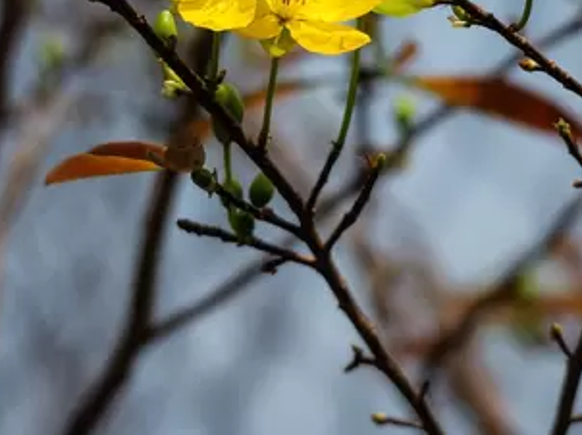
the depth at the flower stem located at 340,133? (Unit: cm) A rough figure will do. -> 38cm.
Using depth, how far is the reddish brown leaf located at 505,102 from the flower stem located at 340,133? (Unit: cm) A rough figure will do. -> Best guess: 11cm.
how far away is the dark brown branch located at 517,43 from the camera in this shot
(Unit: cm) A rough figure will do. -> The camera is 36cm from the dark brown branch located at 517,43.
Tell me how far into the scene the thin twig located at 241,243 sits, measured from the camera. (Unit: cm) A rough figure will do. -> Approximately 39cm.
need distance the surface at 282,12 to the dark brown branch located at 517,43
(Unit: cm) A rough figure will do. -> The distance is about 6cm.
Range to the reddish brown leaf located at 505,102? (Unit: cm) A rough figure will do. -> It's 48cm away.
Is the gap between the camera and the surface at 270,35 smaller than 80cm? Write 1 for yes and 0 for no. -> 1
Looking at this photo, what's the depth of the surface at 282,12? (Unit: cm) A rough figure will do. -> I'd say 38cm.
